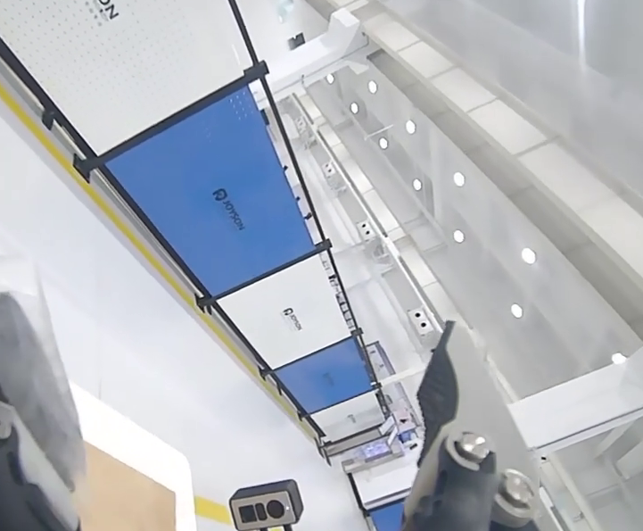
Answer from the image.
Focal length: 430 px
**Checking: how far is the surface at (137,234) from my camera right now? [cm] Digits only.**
268.2

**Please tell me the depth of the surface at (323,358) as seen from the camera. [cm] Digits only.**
443.4

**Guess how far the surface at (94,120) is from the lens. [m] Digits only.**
2.118

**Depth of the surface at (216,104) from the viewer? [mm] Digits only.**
2321

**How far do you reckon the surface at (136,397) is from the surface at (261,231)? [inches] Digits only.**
60.9

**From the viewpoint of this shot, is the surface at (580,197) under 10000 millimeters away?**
Yes.

